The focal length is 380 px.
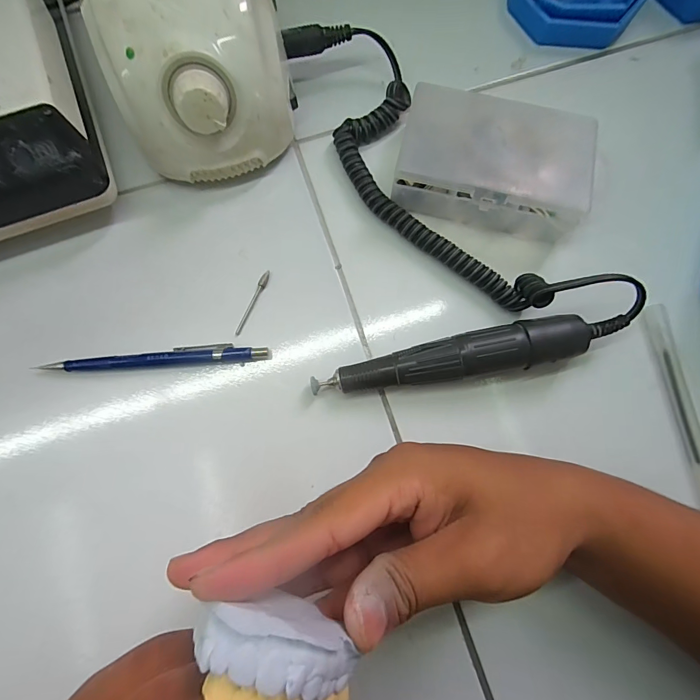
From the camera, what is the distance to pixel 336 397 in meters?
0.235

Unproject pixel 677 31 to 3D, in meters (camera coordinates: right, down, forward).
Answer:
(0.245, -0.238, 0.286)

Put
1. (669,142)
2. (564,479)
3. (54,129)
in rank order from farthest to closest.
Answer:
(669,142) → (54,129) → (564,479)

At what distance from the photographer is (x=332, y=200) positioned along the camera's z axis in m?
0.259

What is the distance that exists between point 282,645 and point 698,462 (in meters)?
0.253

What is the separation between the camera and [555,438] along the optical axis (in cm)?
23.4

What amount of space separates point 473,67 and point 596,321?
0.207 m

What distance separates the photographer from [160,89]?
20.5 cm

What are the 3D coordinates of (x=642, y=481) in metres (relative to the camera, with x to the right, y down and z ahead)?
(0.176, 0.079, 0.230)

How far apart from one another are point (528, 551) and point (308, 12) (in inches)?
14.06

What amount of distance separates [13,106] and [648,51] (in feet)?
1.350

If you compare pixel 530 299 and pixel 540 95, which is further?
pixel 540 95

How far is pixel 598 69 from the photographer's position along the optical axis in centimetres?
28.4

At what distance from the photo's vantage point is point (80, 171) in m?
0.211

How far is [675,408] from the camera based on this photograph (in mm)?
233

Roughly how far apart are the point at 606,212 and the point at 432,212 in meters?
0.127

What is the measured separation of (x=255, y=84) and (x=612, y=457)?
305 mm

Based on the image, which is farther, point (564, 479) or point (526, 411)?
point (526, 411)

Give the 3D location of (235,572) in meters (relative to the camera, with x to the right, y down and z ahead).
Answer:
(-0.036, 0.071, 0.122)

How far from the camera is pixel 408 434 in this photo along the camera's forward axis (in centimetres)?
23.1

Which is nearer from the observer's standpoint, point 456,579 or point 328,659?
point 328,659

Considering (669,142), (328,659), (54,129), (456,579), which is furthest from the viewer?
(669,142)

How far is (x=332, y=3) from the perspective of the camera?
279 mm
